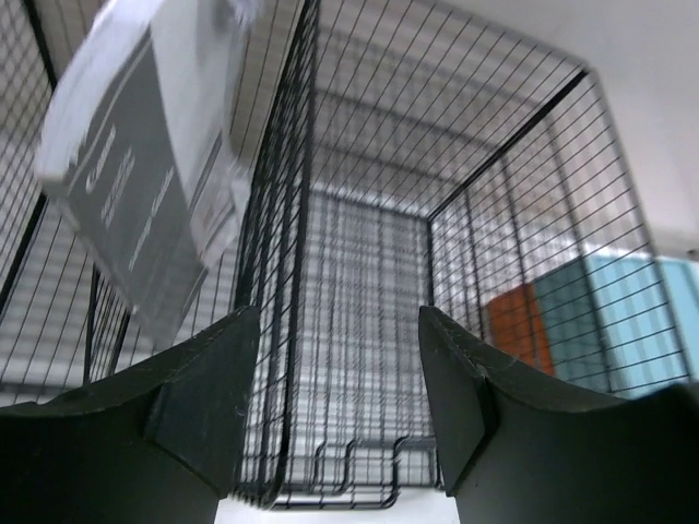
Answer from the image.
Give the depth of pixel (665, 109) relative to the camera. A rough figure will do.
Close to 417 millimetres.
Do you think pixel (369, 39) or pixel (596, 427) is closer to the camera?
Pretty sure it's pixel (596, 427).
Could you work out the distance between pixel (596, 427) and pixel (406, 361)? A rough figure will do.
Roughly 418 millimetres in a straight line.
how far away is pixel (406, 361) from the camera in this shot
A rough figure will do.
Roughly 453 millimetres.
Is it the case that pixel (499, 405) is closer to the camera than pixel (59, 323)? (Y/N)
Y.
